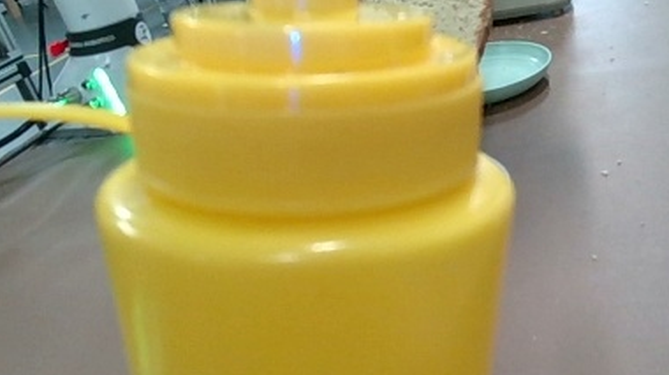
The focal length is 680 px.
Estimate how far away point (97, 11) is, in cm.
100.3
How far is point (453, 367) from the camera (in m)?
0.07
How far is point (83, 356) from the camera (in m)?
0.56
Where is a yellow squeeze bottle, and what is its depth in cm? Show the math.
Position in the image: (305, 219)
Edge pixels: (106, 250), (504, 250)
Apparent size = 504 − 106 = 398 px
Physical size ≈ 3.8 cm
Depth = focal length × physical size ÷ apparent size = 680 × 3.8 ÷ 398 = 6.5 cm
